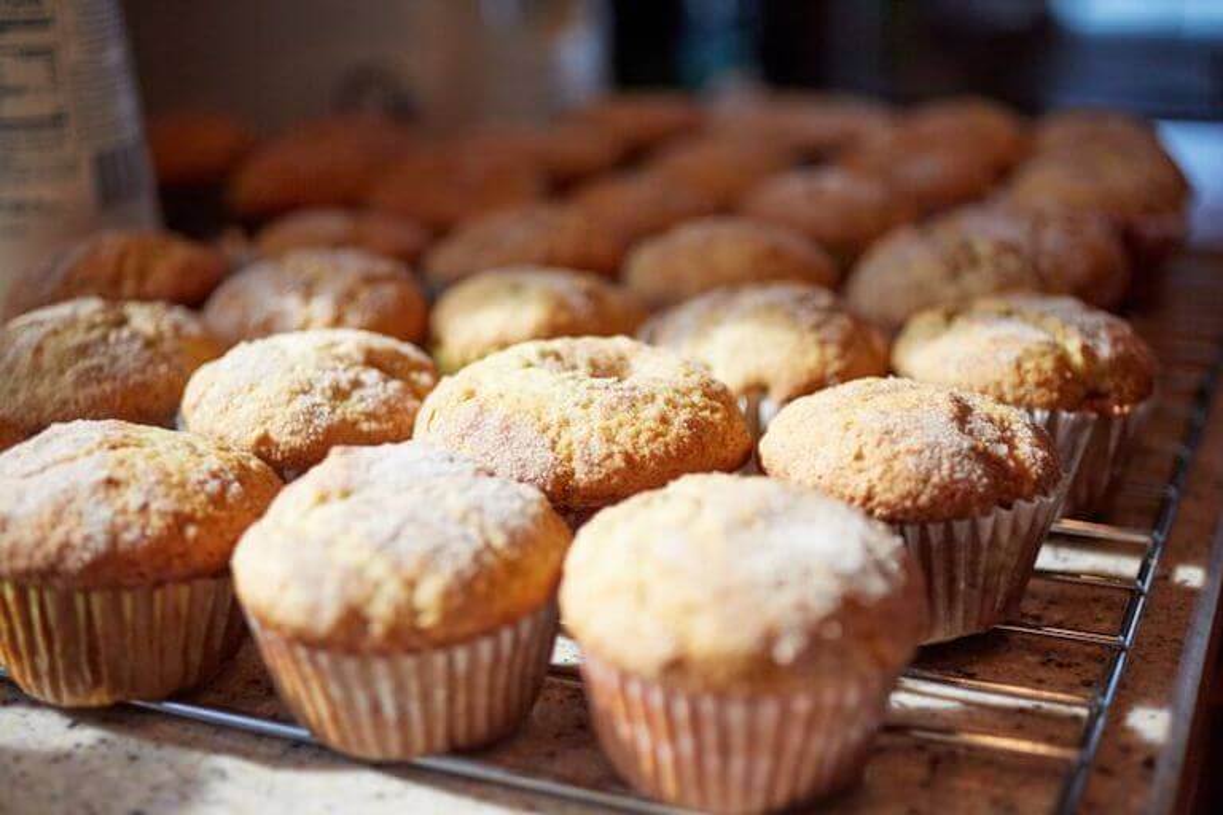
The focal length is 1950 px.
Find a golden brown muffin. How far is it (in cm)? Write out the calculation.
Position in the image: (739, 586)
Edge pixels: (564, 580), (921, 599)
Apparent span = sqrt((921 - 564)^2 + (599 - 580)^2) = 358 px
Real span ≈ 7.2 cm
Distance = focal length * real span / apparent span = 1950 * 7.2 / 358 = 39.2 cm
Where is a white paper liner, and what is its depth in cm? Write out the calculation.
Position in the image: (413, 690)
Edge pixels: (285, 699), (543, 677)
Apparent span = sqrt((543 - 285)^2 + (699 - 677)^2) = 259 px
Real span ≈ 5.5 cm
Distance = focal length * real span / apparent span = 1950 * 5.5 / 259 = 41.4 cm
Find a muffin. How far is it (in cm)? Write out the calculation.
Position in the image: (405, 599)
Edge pixels: (239, 548), (551, 647)
Apparent span = sqrt((551 - 239)^2 + (647 - 548)^2) = 327 px
Real span ≈ 6.9 cm
Distance = focal length * real span / apparent span = 1950 * 6.9 / 327 = 41.1 cm
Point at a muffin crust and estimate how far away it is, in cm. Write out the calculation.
Position in the image: (910, 449)
Edge pixels: (766, 436), (1059, 468)
Apparent span = sqrt((1059 - 766)^2 + (468 - 436)^2) = 295 px
Real span ≈ 6.9 cm
Distance = focal length * real span / apparent span = 1950 * 6.9 / 295 = 45.6 cm
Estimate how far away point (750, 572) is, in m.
0.391
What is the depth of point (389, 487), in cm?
42.6
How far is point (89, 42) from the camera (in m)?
0.610
